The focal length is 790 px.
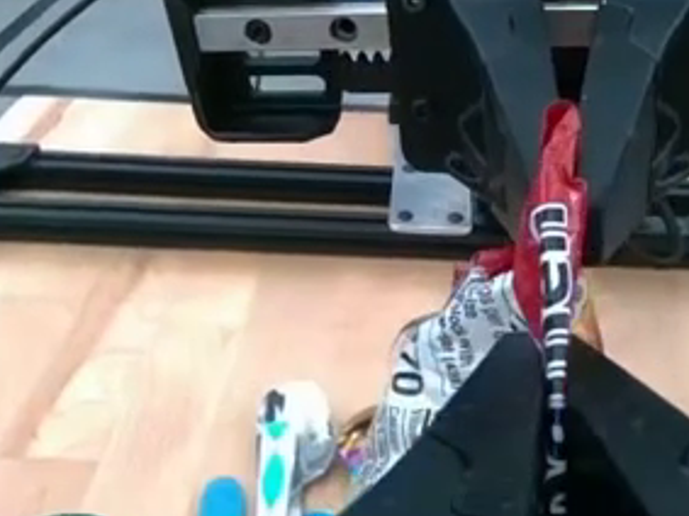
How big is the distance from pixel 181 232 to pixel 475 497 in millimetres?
436

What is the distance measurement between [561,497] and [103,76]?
2.55m

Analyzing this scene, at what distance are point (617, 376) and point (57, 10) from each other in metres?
3.10

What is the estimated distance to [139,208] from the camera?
1.617ft

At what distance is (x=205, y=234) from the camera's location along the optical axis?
0.48 m

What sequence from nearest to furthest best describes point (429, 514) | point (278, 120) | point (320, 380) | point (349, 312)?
point (429, 514) < point (278, 120) < point (320, 380) < point (349, 312)

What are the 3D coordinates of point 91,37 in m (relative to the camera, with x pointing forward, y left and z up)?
(2.682, 0.816, 0.724)

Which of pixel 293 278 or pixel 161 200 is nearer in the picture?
pixel 293 278

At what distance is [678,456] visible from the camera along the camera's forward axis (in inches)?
2.60

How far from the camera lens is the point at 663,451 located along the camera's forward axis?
0.07 meters

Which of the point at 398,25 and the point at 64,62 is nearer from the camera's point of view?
the point at 398,25

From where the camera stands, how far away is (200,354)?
0.42m

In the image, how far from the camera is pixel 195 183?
51.4cm

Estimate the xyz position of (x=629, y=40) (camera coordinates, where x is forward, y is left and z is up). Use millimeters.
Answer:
(128, -49, 37)

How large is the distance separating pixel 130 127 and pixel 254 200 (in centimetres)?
13.3

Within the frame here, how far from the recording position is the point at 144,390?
402 mm

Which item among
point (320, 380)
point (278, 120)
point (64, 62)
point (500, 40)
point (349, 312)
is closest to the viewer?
point (500, 40)

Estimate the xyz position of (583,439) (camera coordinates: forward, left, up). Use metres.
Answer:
(0.076, -0.024, -0.018)

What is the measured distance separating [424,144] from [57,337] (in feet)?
1.05

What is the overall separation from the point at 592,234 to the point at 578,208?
0.034 ft

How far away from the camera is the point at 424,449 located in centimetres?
7.2

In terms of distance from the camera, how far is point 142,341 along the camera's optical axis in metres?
0.43

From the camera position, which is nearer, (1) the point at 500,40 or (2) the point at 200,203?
(1) the point at 500,40
